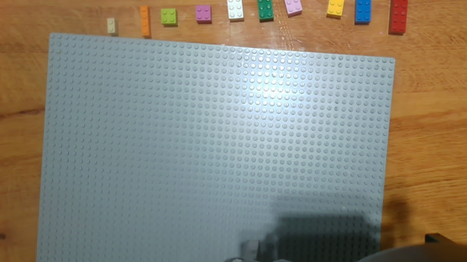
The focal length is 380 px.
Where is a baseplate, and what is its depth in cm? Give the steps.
Pixel: (215, 144)
Endpoints: (42, 167), (382, 189)
Size in pixels = √((382 - 42)² + (189 - 167)²) = 341 px
True size ≈ 38.2 cm
Depth = focal length · true size / size in pixels = 380 · 38.2 / 341 = 42.6 cm
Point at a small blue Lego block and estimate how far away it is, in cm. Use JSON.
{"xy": [364, 16], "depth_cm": 41.4}
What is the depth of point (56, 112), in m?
0.426
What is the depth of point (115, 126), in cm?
42.3
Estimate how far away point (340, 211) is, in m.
0.426
